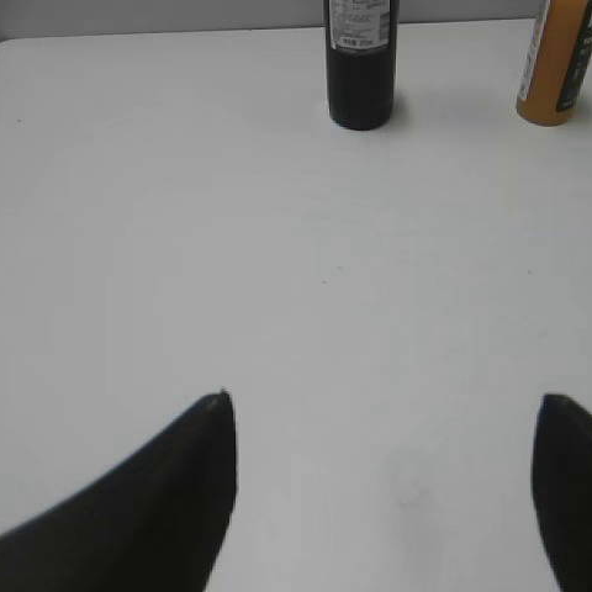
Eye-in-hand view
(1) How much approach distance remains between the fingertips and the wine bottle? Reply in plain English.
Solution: The gripper's remaining advance to be level with the wine bottle is 444 mm.
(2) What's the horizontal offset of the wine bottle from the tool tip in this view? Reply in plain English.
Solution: Seen from the wrist camera, the wine bottle is offset from the fingertips by 13 mm left.
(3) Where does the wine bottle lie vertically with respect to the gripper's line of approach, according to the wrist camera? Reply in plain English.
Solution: In the end effector frame, the vertical misalignment between the approach axis and the wine bottle is 64 mm up.
